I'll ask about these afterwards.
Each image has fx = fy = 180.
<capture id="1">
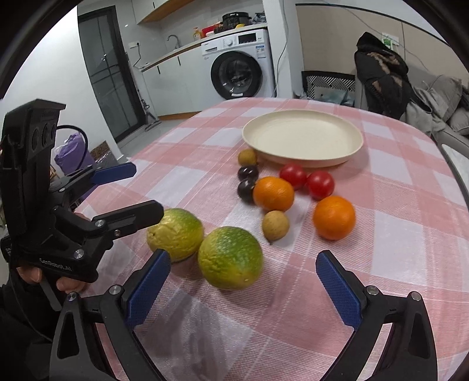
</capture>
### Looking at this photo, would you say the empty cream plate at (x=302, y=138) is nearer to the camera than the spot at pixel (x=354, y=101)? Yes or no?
Yes

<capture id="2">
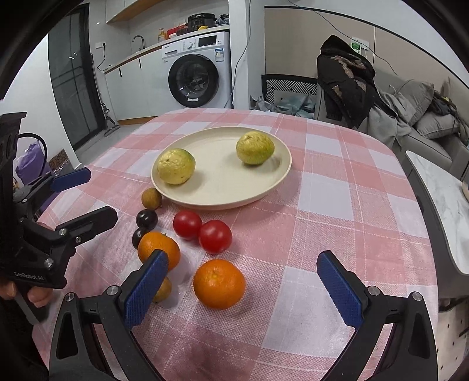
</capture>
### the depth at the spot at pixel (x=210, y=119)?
Looks like 42.6 centimeters.

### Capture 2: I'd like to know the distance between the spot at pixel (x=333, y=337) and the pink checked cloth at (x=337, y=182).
Approximately 20.3 centimeters.

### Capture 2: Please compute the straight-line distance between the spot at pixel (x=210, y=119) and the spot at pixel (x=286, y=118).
Best guess: 19.4 centimeters.

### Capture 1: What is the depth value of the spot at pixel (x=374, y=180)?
Looks like 19.1 centimeters.

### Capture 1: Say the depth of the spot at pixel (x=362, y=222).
Its depth is about 15.3 centimeters.

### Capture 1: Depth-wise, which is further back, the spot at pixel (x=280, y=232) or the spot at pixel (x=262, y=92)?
The spot at pixel (x=262, y=92) sits farther back.

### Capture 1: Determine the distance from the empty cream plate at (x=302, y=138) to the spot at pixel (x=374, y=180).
Roughly 14.0 centimeters in a straight line.

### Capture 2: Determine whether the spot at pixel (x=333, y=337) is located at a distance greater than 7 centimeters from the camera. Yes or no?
Yes

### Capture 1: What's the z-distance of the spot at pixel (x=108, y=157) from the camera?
Looks like 119.9 centimeters.

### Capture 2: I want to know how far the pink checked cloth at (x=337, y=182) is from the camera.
Around 23.5 centimeters.

